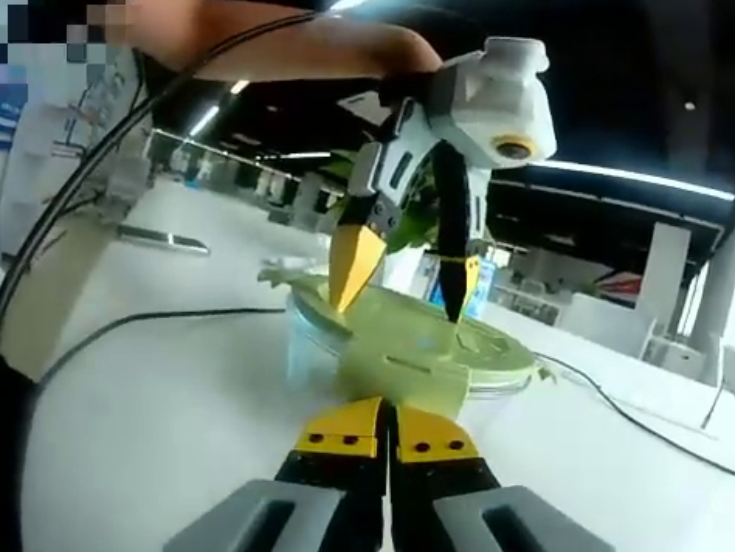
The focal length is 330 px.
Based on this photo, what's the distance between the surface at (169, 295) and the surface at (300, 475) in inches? I'd say 11.2 inches.
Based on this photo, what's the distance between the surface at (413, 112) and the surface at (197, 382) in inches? I'd say 8.3 inches.
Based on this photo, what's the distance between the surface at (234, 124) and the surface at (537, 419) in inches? I'd say 224.3 inches.
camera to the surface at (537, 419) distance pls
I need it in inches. Somewhere near 10.4 inches.
